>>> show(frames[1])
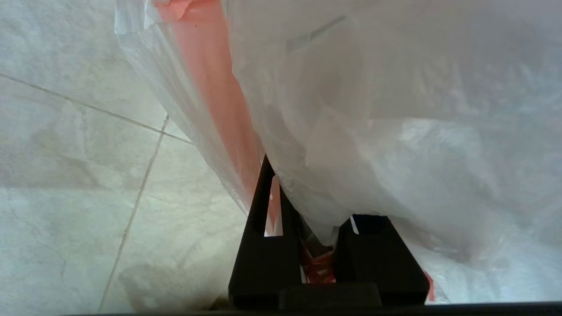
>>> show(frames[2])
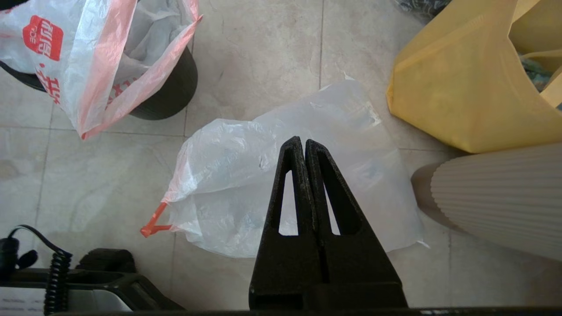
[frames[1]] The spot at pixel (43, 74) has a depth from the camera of 32.1 centimetres.
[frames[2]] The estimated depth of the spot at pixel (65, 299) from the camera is 36.7 centimetres.
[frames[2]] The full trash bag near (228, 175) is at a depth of 39.6 centimetres.
